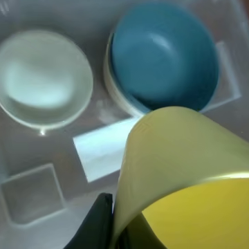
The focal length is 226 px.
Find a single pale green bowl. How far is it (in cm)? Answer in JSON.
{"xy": [41, 77], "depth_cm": 31.5}
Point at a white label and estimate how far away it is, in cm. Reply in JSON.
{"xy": [103, 150], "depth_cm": 35.6}
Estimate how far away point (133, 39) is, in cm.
35.2
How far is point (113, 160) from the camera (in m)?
0.359
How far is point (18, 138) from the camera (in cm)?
31.9
